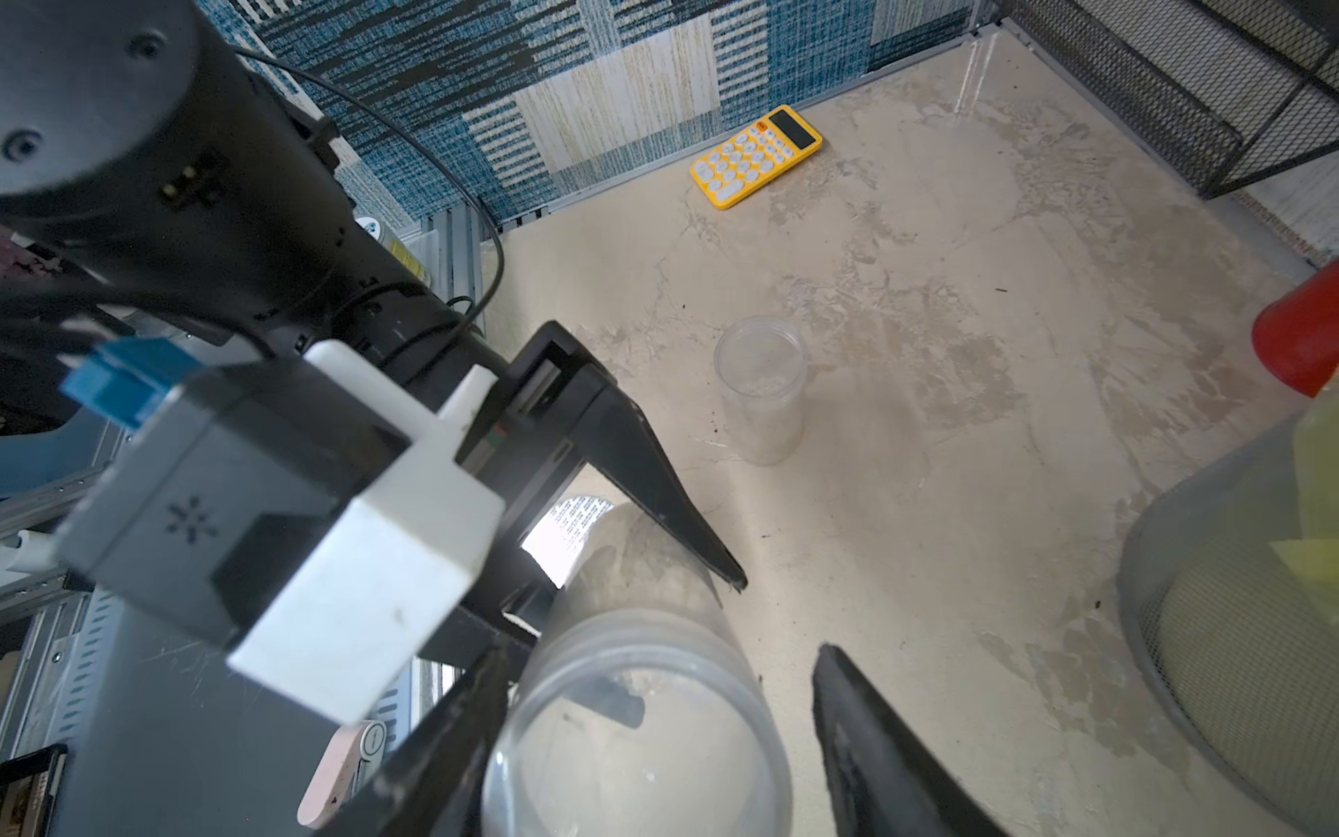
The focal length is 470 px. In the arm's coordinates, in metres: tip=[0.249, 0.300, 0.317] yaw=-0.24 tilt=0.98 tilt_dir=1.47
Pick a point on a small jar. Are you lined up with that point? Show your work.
Small jar: pixel (761, 385)
Going straight down, the gripper lands at: (664, 683)
Error right in the image: about 0.030 m
Error up in the image: about 0.167 m
Image right, in the arm's axes = (cos(yaw), sin(yaw)) = (cos(-0.24), sin(-0.24)) = (0.971, -0.238)
Image up, in the arm's axes = (-sin(yaw), cos(yaw)) = (0.238, 0.971)
Move = error right * image right + error up * image up = 0.030 * (0.971, -0.238) + 0.167 * (0.238, 0.971) = (0.069, 0.155) m
New position = tip + move = (0.249, 0.300) + (0.069, 0.155) = (0.318, 0.455) m
Distance to move = sqrt(0.069^2 + 0.155^2) = 0.170 m
Lined up (within 0.02 m)? 0.170 >= 0.02, so no
